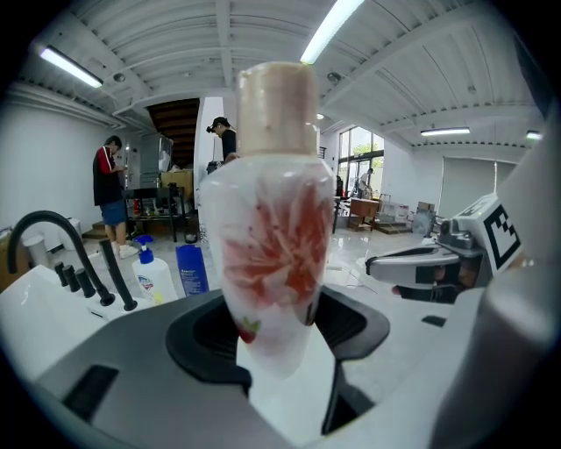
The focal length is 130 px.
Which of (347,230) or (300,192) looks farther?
(347,230)

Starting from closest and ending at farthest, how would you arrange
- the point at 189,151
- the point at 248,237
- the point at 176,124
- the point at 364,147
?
the point at 248,237 < the point at 176,124 < the point at 189,151 < the point at 364,147

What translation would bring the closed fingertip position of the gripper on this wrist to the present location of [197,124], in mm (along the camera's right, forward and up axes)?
(-1578, 1814, 1926)

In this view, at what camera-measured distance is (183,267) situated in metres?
0.218

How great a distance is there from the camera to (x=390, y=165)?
14.231 feet

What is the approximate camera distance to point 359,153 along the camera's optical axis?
611.0 centimetres

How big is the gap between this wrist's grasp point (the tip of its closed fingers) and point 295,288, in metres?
0.046

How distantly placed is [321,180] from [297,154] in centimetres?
1.9

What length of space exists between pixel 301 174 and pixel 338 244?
7.797 feet

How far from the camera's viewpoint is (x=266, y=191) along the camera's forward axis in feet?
0.202

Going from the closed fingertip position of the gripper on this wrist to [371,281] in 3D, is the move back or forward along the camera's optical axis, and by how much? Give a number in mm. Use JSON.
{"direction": "forward", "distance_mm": 1116}

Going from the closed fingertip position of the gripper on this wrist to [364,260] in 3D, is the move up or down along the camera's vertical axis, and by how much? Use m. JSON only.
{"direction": "down", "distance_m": 0.487}

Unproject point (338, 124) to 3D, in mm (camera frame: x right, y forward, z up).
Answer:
(3460, 6403, 5773)

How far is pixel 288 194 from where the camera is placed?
0.063 metres

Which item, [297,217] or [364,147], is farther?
[364,147]

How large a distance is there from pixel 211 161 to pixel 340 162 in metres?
7.803

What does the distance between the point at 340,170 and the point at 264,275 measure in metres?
8.994

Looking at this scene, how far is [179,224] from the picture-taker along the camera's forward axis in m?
2.222

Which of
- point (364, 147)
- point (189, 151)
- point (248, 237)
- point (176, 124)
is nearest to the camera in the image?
point (248, 237)

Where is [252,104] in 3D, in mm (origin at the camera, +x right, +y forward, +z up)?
(-17, 63, 71)

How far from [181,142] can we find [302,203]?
444.0cm

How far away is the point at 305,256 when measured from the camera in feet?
0.219

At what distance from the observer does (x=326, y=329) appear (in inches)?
2.97

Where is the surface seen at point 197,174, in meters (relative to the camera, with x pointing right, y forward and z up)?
(-1.539, 2.152, 0.902)

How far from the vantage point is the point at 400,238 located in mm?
2574

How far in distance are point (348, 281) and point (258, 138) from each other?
1.538 meters

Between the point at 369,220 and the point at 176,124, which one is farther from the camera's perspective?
the point at 369,220
